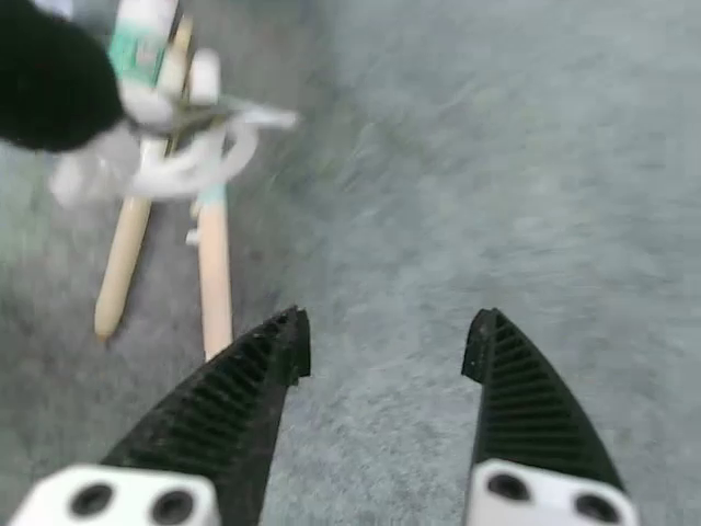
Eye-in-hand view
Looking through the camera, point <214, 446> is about 9 centimeters away.
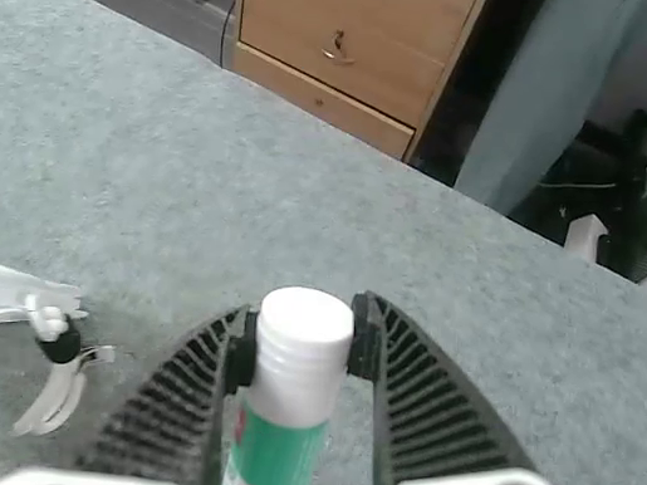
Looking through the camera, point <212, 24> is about 155 centimeters away.
